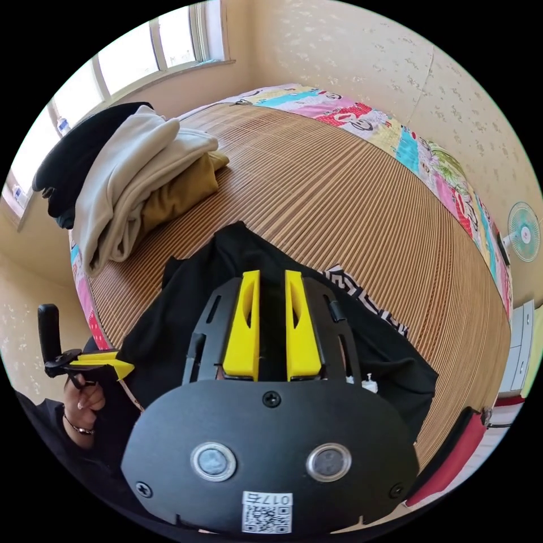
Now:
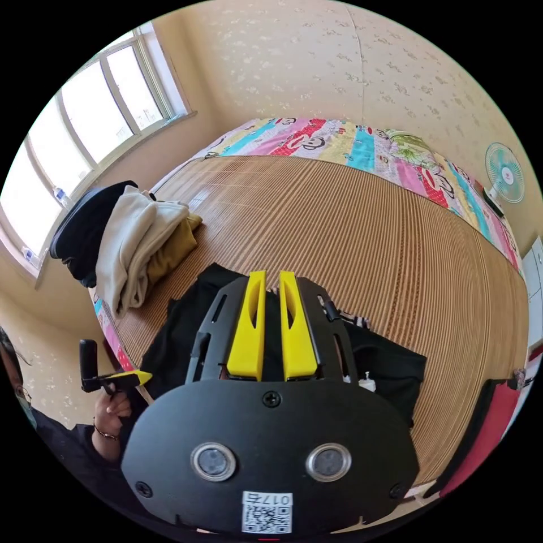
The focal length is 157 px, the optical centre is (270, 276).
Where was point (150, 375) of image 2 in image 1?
[132, 366]
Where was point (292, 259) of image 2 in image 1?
[344, 240]
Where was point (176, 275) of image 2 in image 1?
[182, 224]
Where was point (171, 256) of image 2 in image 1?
[179, 197]
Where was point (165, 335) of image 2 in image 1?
[158, 315]
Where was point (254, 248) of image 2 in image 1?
[298, 212]
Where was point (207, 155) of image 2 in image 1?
[239, 102]
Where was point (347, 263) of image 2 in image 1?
[396, 261]
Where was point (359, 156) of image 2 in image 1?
[405, 155]
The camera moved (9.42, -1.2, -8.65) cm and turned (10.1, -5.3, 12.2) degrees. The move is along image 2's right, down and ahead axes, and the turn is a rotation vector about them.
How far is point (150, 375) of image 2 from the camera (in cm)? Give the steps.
Same point in image 1: (132, 366)
Lens distortion: too large to triangulate
Depth by eye ≈ 22.3 cm
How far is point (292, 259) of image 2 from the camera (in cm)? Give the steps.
Same point in image 1: (344, 240)
Lens distortion: too large to triangulate
Depth by eye ≈ 33.9 cm
